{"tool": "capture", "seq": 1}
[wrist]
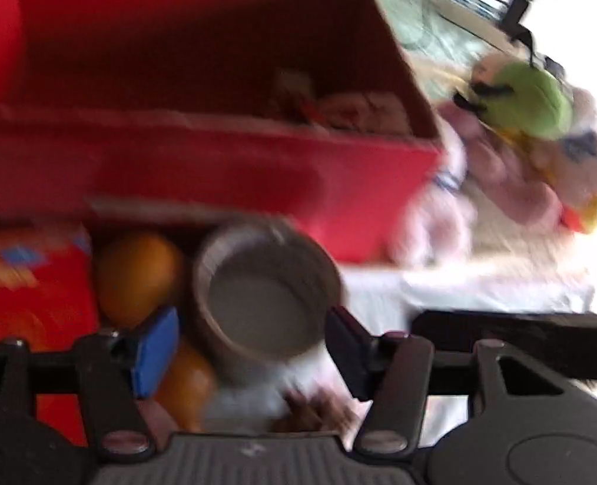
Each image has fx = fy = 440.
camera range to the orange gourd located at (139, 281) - 225 millimetres
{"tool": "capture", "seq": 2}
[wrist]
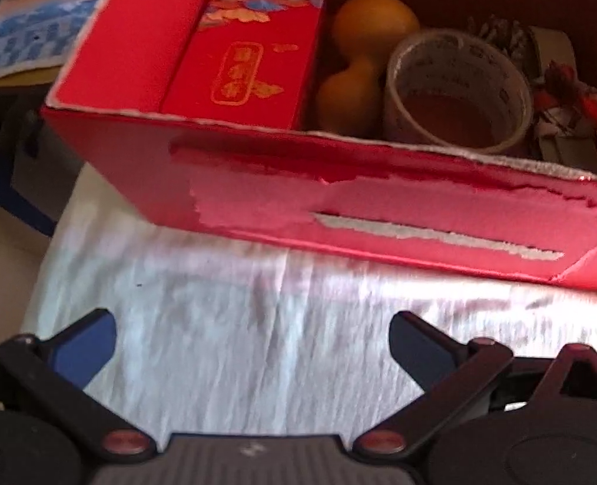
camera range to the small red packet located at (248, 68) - 241 millimetres
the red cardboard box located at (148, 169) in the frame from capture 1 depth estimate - 202 millimetres
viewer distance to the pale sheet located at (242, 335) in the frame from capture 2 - 242 millimetres
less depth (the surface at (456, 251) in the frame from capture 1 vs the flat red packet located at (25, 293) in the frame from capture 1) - the flat red packet located at (25, 293) in the frame from capture 1
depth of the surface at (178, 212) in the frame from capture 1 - 234 millimetres
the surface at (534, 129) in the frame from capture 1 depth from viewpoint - 299 millimetres
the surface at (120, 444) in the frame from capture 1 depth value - 59 millimetres
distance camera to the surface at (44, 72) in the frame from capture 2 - 351 millimetres
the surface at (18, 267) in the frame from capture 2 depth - 1094 millimetres
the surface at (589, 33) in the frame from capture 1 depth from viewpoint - 758 millimetres
